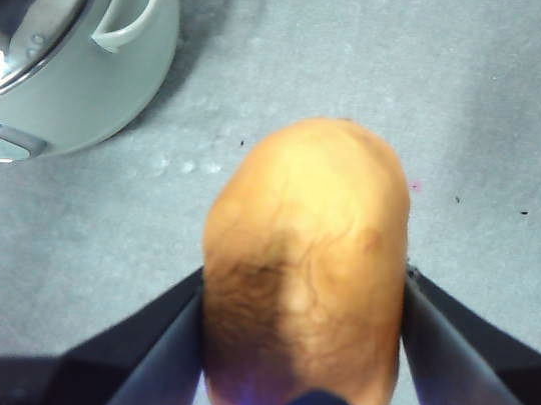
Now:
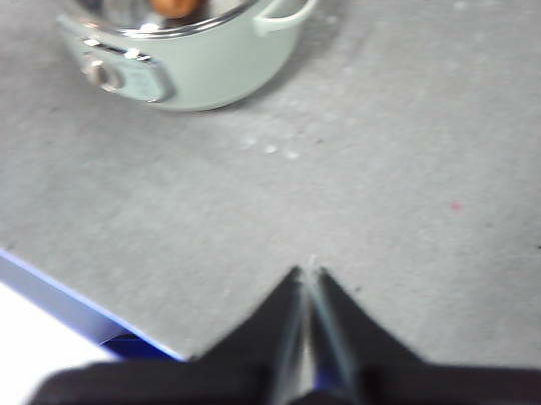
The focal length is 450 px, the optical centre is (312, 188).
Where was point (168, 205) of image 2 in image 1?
[92, 263]
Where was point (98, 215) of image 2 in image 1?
[23, 292]
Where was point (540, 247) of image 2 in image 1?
[524, 213]
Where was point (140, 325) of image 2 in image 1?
hidden
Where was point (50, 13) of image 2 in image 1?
out of view
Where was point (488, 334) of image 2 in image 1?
hidden
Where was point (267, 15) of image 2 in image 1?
[107, 28]
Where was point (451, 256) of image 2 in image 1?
[419, 249]
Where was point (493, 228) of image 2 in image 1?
[463, 202]
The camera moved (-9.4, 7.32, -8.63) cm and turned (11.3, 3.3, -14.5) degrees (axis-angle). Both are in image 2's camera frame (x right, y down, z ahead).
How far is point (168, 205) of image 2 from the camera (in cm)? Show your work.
In image 1: (92, 263)
Lens distortion: small
Corrected for the turn = (92, 263) rotated by (-11.3, -3.3, 14.5) degrees = (24, 295)
Disparity in x = 24 − 168 = -144 px
Pixels from centre = 24 − 312 = -288 px
Depth = (focal length × move right − pixels from centre × move ahead) ÷ disparity = (450 × (-9.4) − (-288) × (-8.63)) ÷ (-144) = (-4230 − 2485.44) ÷ (-144) = -6715.44 ÷ (-144) = 46.6 cm
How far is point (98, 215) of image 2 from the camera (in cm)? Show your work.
In image 1: (23, 292)
Lens distortion: small
Corrected for the turn = (23, 292) rotated by (-11.3, -3.3, 14.5) degrees = (-62, 308)
Disparity in x = -62 − 98 = -160 px
Pixels from centre = -62 − 312 = -374 px
Depth = (focal length × move right − pixels from centre × move ahead) ÷ disparity = (450 × (-9.4) − (-374) × (-8.63)) ÷ (-160) = (-4230 − 3227.62) ÷ (-160) = -7457.62 ÷ (-160) = 46.6 cm
